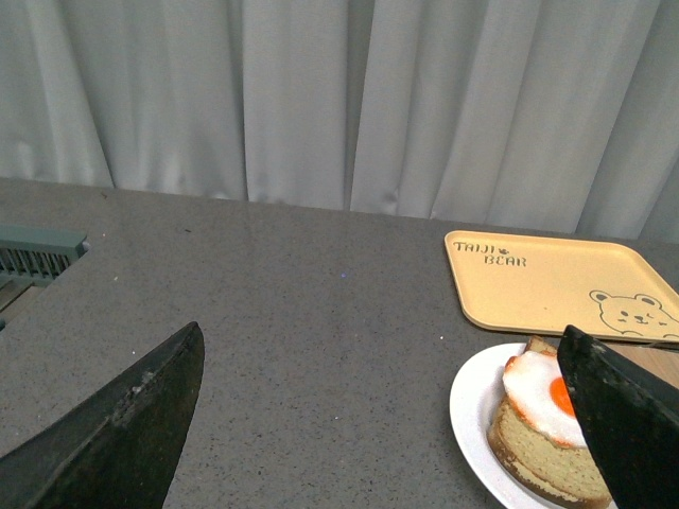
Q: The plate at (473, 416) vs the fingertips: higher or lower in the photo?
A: lower
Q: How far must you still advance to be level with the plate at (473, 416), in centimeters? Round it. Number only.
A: 18
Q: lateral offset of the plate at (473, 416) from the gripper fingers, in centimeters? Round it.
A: 11 right
